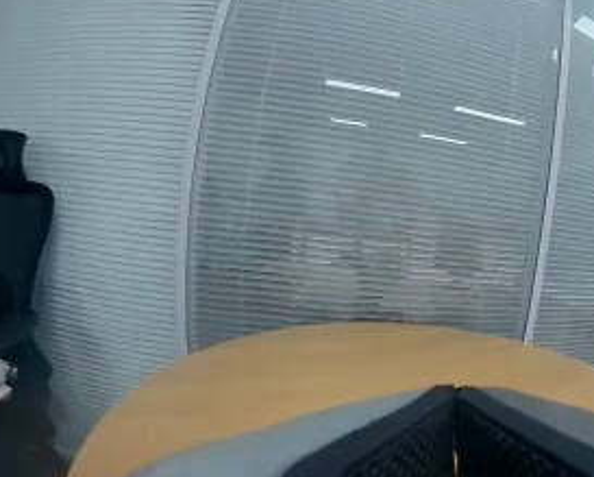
**From where the camera stands, is the spot at (x=444, y=188) or the spot at (x=277, y=371) closer?**
the spot at (x=277, y=371)

**In the actual world, the spot at (x=462, y=247) is how far from the spot at (x=277, y=371)?**
62.7 centimetres

**How far away from the viewer does the spot at (x=499, y=303) sit?**
90.0 centimetres

**Depth to the spot at (x=503, y=96), please.**
82.2 centimetres

**In this image, is the spot at (x=462, y=247) over 50 centimetres away from the camera? Return a boolean.**
true

**Now find how far the spot at (x=286, y=5) is from the spot at (x=499, y=303).**
114.9 centimetres

**What depth does the camera see the spot at (x=390, y=179) at?**
91.3 centimetres

